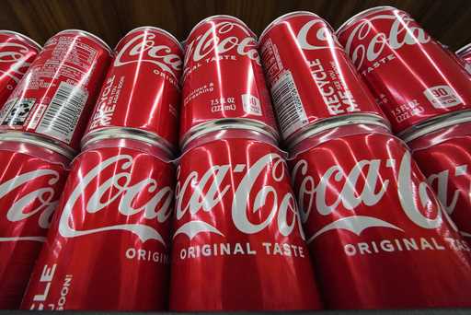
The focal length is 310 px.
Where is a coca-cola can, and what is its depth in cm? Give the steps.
Location: (238, 227)
Opposite edges: (222, 130), (251, 309)
Size in pixels = √((251 − 222)² + (309 − 130)²) = 181 px
Actual size ≈ 7.9 cm
Distance = focal length × actual size ÷ size in pixels = 310 × 7.9 ÷ 181 = 13.5 cm
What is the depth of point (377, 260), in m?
0.126
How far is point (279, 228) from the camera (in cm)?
13.7
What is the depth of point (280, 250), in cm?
13.0
